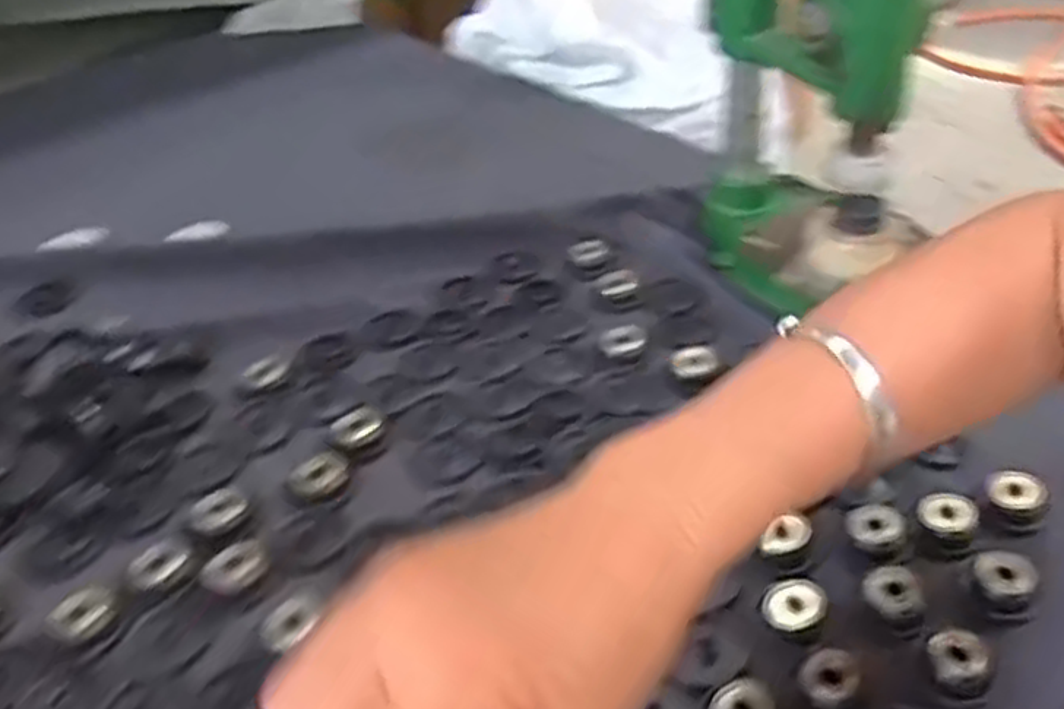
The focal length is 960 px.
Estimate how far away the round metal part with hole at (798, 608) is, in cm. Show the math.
Endpoints: (759, 608), (828, 608)
True size ≈ 2.9 cm
Apparent size = 828 − 759 = 69 px
Depth = focal length × true size / apparent size = 960 × 2.9 / 69 = 40.3 cm
